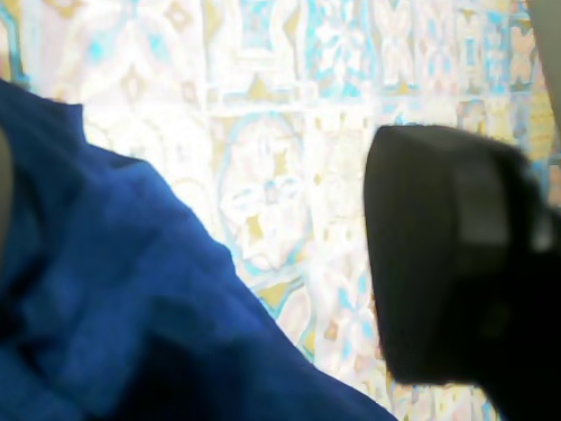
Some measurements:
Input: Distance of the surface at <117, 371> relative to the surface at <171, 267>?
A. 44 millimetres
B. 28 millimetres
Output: A
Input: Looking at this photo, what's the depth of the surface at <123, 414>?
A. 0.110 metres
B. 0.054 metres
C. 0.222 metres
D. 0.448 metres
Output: C
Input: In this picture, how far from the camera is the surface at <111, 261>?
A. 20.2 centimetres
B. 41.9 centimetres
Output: A
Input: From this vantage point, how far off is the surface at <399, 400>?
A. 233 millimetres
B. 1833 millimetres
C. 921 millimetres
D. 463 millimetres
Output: D
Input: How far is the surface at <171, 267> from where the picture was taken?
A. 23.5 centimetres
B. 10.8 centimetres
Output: A
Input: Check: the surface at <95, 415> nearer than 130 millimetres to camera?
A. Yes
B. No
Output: B
